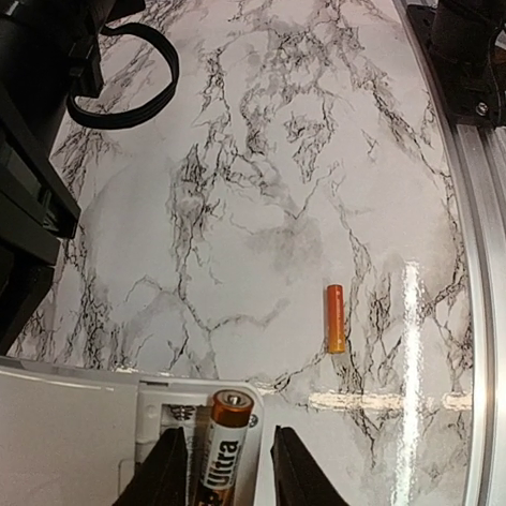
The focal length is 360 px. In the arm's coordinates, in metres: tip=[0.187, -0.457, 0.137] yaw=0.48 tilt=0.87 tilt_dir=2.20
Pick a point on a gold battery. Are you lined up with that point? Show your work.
Gold battery: pixel (221, 452)
Going straight down, the gripper lands at: (229, 444)
Gap right in the picture ≈ 0.000 m
Gap up in the picture ≈ -0.001 m
Picture right, in the arm's axes = (cos(yaw), sin(yaw)) = (cos(0.48), sin(0.48)) = (0.887, 0.462)
Picture up, in the arm's axes = (-sin(yaw), cos(yaw)) = (-0.462, 0.887)
Move = gap right · picture right + gap up · picture up = 0.000 · (0.887, 0.462) + (-0.001) · (-0.462, 0.887) = (0.000, -0.001) m
Target = tip + move = (0.187, -0.457) + (0.000, -0.001) = (0.187, -0.458) m
Distance to move = √(0.000² + (-0.001)²) = 0.001 m
Lined up (within 0.02 m)? 0.001 < 0.02, so yes
